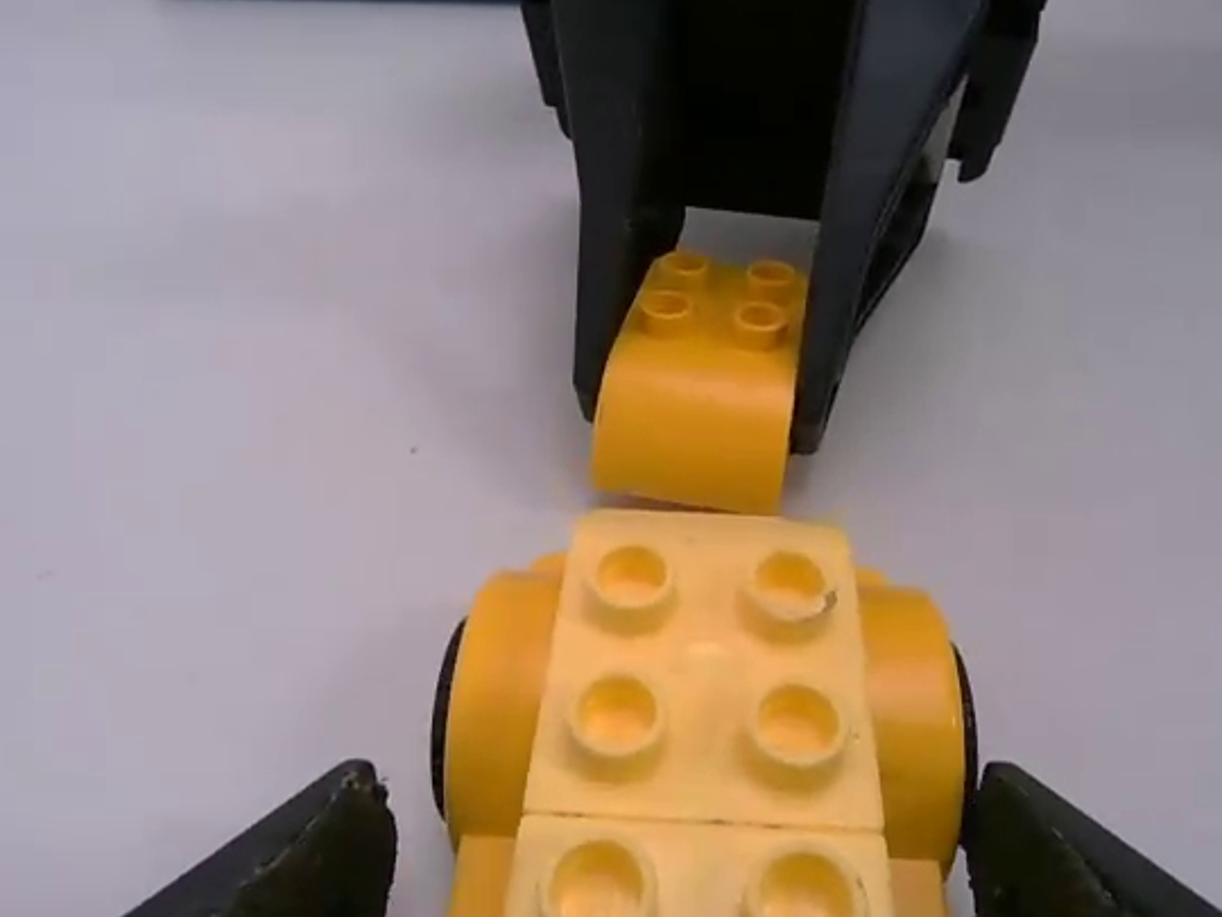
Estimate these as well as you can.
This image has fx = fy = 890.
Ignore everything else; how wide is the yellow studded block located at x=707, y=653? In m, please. 0.031
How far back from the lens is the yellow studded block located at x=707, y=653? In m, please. 0.087
